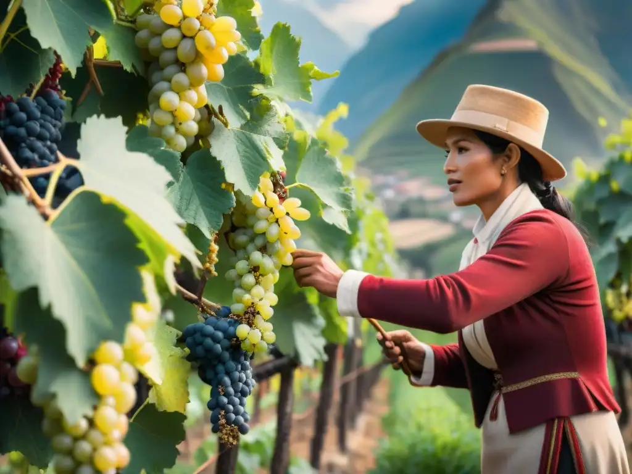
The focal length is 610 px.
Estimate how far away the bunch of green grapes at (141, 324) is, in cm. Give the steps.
Edge pixels: (147, 271), (136, 367)
Physical span ≈ 9.9 cm
Span in pixels = √((147 − 136)² + (367 − 271)²) = 97 px
Distance = focal length × physical span ÷ span in pixels = 610 × 9.9 ÷ 97 = 62.3 cm
